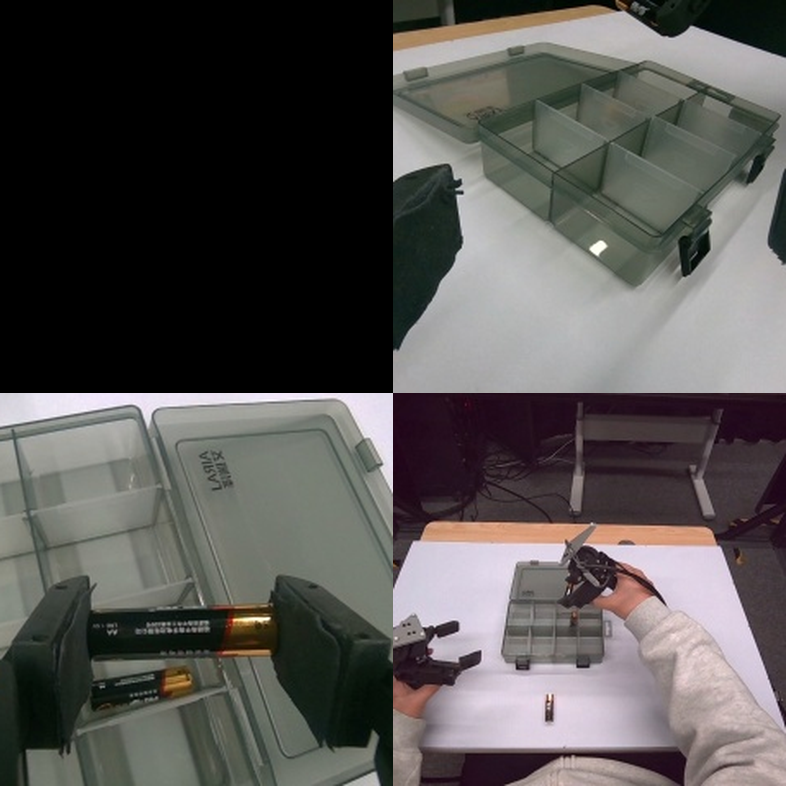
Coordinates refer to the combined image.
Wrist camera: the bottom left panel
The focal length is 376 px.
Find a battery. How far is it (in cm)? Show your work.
Position in the image: (182, 632)
Endpoints: (88, 634), (276, 629)
Size in the image = sqrt((276 - 88)^2 + (634 - 629)^2) = 188 px
Real size ≈ 4.3 cm
Depth = focal length * real size / size in the image = 376 * 4.3 / 188 = 8.6 cm
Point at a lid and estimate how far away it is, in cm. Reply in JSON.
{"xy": [291, 545], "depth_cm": 21.8}
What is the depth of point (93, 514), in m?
0.184
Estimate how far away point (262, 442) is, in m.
0.230
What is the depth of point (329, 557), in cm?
21.8
